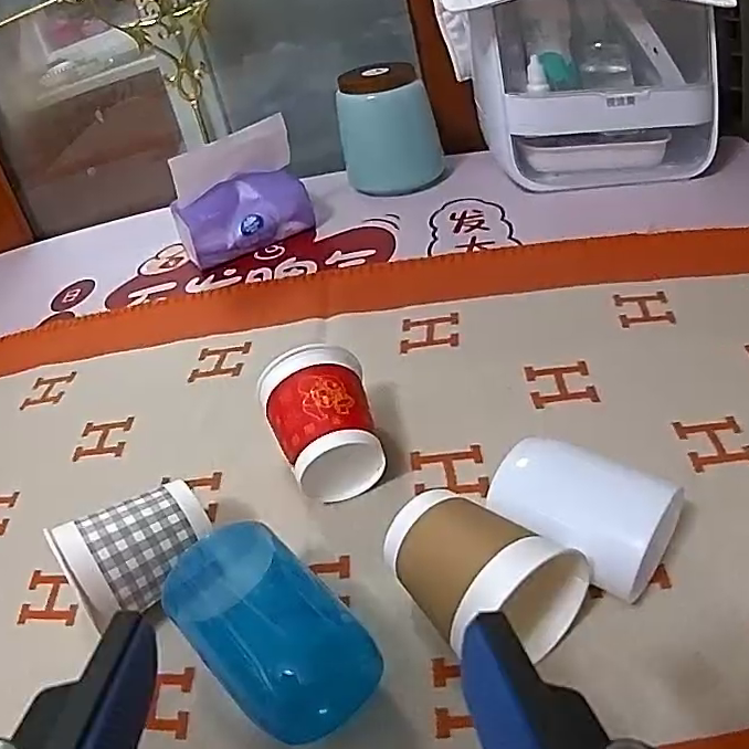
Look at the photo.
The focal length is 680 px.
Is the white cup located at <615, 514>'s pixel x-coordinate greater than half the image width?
Yes.
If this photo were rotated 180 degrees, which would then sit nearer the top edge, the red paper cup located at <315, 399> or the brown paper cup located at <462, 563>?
The brown paper cup.
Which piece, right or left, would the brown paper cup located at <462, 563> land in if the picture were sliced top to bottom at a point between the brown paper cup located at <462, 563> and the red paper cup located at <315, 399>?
Right.
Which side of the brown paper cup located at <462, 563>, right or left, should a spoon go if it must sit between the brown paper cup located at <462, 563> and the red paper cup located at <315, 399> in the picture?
Left.
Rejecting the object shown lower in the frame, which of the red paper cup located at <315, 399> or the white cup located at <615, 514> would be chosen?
The red paper cup.
